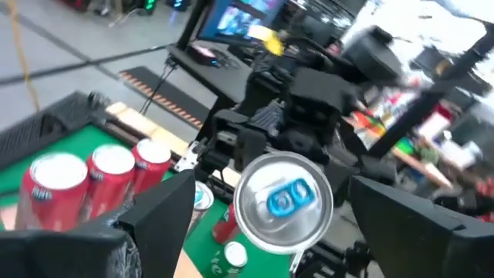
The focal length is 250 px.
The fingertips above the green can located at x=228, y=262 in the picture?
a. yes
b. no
a
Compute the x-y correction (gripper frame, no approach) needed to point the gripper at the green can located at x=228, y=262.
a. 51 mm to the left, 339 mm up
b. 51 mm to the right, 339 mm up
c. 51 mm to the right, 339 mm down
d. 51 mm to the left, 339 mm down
d
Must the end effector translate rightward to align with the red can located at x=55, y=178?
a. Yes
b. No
b
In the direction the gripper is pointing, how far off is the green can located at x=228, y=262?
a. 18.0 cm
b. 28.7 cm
b
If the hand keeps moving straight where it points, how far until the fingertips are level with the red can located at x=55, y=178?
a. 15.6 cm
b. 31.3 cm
a
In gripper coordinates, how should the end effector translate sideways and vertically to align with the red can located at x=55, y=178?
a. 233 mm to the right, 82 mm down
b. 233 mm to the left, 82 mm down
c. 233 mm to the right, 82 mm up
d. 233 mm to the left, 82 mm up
b
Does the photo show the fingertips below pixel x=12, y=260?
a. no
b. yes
a
